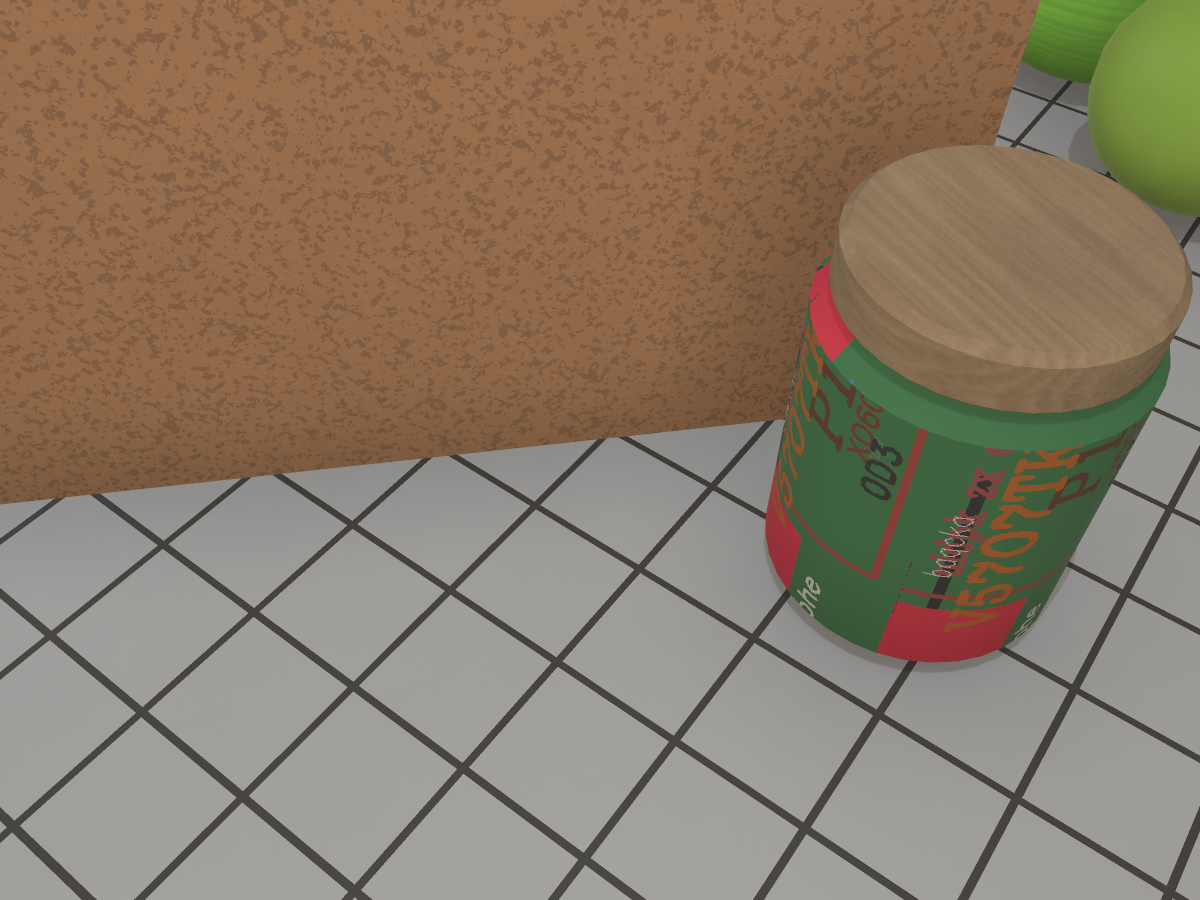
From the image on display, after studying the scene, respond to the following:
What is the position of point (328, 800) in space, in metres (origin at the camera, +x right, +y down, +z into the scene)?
(-0.058, 0.075, 0.245)

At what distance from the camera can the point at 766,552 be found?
28.9cm

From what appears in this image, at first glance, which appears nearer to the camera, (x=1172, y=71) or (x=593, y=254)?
(x=593, y=254)

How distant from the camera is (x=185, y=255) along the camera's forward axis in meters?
0.247

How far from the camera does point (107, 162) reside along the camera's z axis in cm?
22.8

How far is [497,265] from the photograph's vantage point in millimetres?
263

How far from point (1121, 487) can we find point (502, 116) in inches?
7.50

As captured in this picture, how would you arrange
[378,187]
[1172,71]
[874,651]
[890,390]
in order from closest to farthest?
[890,390]
[378,187]
[874,651]
[1172,71]

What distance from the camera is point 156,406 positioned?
0.279 metres

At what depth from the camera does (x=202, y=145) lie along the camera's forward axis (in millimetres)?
228

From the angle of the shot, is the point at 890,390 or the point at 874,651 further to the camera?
the point at 874,651

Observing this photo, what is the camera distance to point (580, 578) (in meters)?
0.283

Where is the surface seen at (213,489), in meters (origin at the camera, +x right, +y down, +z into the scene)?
(-0.101, 0.010, 0.300)

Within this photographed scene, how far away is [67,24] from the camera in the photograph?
0.206m

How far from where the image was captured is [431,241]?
255 millimetres

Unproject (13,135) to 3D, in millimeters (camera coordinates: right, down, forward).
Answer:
(-113, -60, 221)

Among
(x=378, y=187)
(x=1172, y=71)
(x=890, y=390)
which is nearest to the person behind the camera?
(x=890, y=390)

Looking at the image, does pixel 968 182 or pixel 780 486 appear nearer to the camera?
pixel 968 182

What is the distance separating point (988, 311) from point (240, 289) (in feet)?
0.522

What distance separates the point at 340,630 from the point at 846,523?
4.77 inches

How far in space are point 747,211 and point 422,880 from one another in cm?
16.1

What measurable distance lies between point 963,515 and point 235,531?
0.177 m

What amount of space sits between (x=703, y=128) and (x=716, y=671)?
12.2cm
